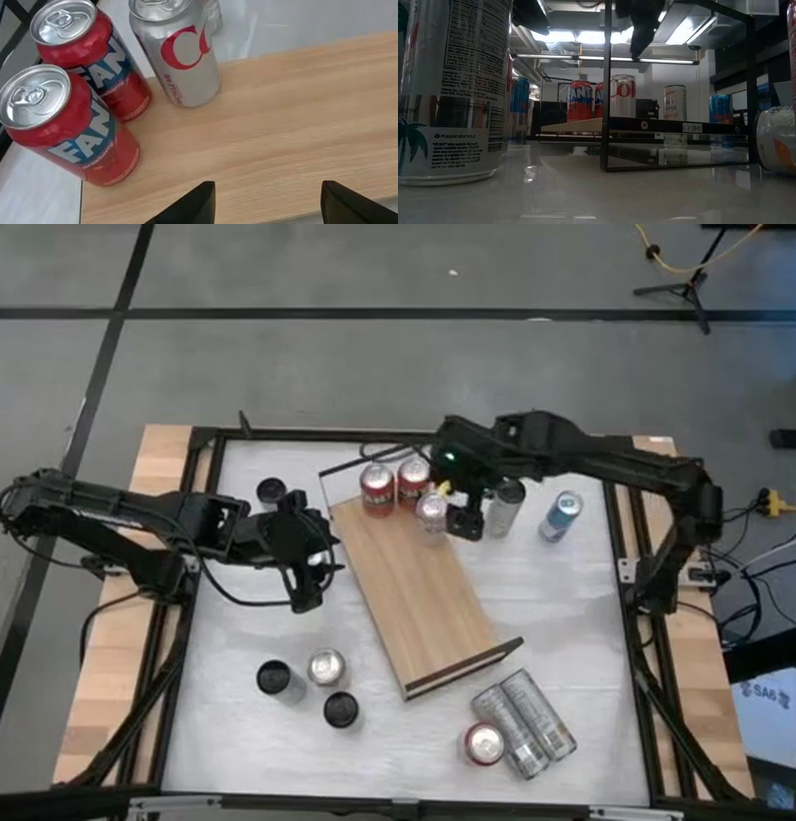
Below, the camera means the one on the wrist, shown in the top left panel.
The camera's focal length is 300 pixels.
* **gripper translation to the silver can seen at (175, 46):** Left by 0.06 m, then up by 0.04 m, then forward by 0.17 m
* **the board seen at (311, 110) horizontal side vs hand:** Right
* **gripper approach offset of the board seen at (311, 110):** 0.22 m
